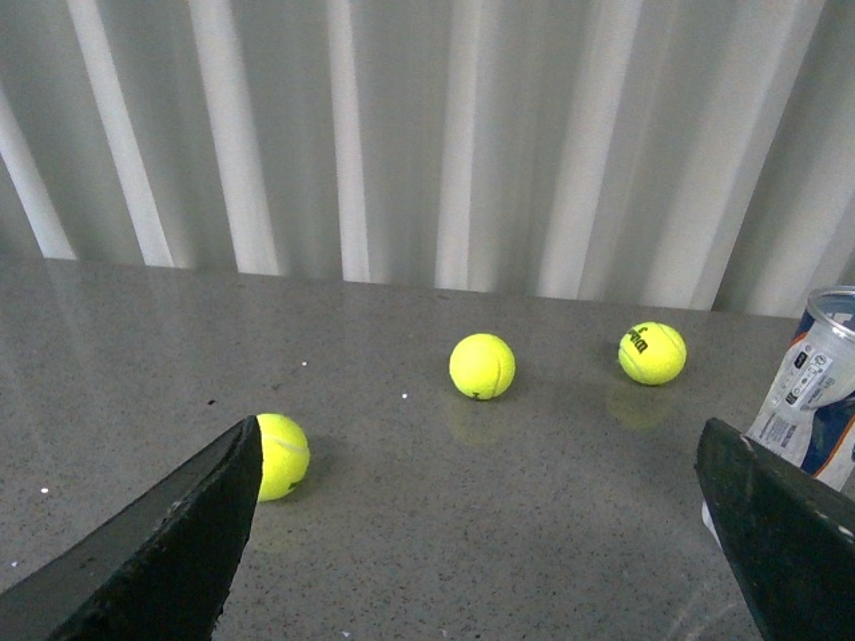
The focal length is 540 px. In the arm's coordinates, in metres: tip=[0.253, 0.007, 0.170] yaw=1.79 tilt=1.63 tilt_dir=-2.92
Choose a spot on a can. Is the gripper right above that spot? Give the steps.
Can: pixel (815, 402)
Going straight down, the gripper lands: below the picture
Error right in the picture ≈ 0.231 m
Error up in the picture ≈ 0.187 m
Picture right, in the arm's axes = (cos(yaw), sin(yaw)) = (cos(1.79), sin(1.79)) = (-0.217, 0.976)
Picture up, in the arm's axes = (-sin(yaw), cos(yaw)) = (-0.976, -0.217)
Move = error right × picture right + error up × picture up = 0.231 × (-0.217, 0.976) + 0.187 × (-0.976, -0.217) = (-0.233, 0.185) m
Goal = tip + move = (0.253, 0.007) + (-0.233, 0.185) = (0.020, 0.192) m
Length of the move = √((-0.233)² + 0.185²) = 0.298 m
Lined up (within 0.02 m)? 0.298 ≥ 0.02, so no
